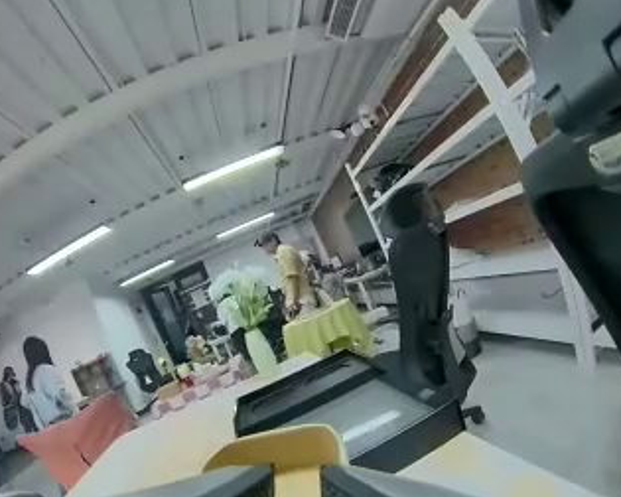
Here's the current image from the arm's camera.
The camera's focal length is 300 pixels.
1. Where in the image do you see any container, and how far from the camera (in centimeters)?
[278, 452], 19cm
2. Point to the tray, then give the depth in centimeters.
[320, 391], 40cm
